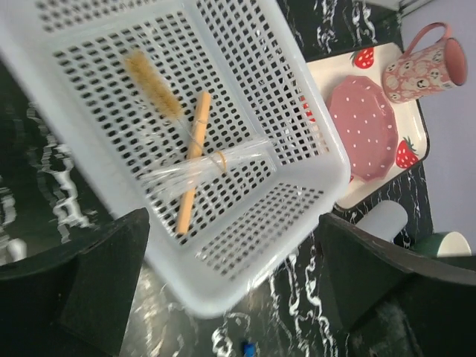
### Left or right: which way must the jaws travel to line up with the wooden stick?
left

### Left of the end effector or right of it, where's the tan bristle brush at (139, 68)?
left

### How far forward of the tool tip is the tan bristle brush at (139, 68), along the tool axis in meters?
roughly 0.232 m

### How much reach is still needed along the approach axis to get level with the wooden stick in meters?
roughly 0.221 m

